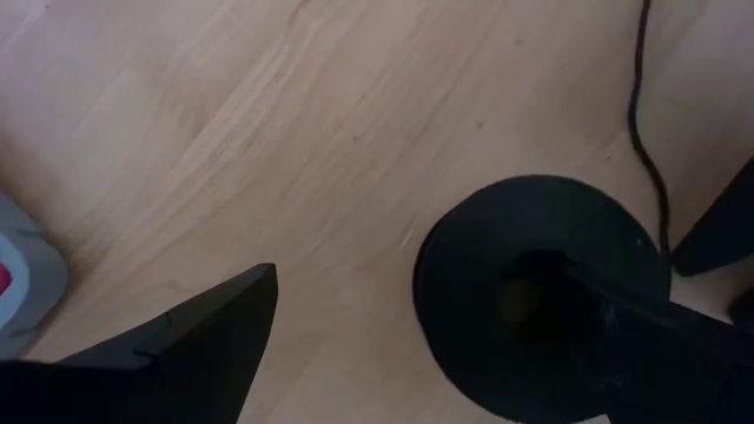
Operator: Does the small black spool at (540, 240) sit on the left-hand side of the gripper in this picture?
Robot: no
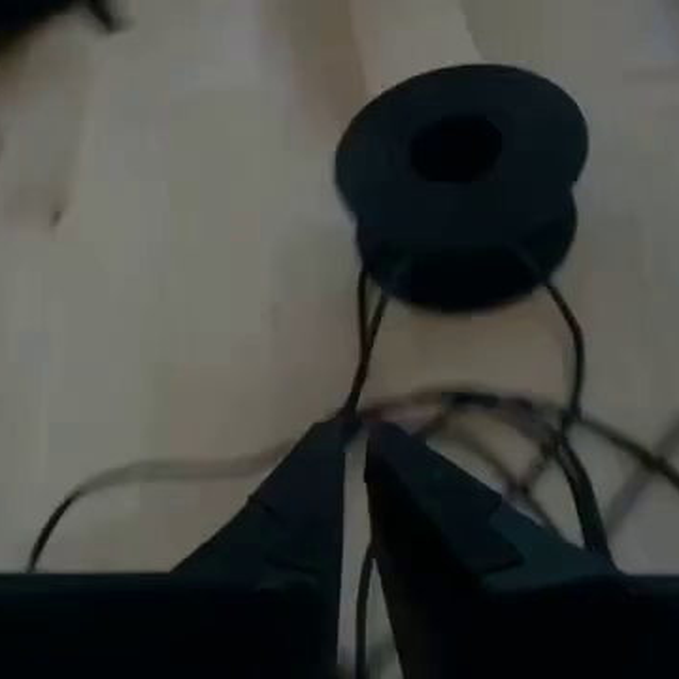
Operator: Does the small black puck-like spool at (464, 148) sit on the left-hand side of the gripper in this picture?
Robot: no
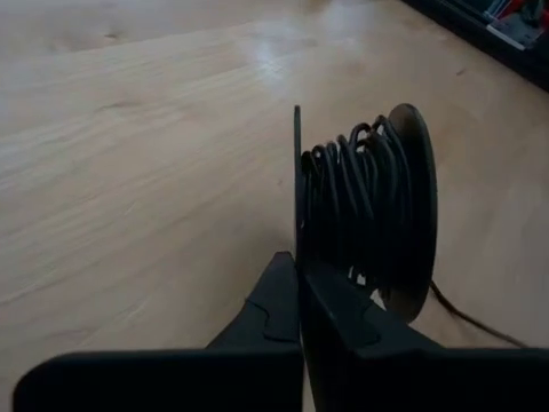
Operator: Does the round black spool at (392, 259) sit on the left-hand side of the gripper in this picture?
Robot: no
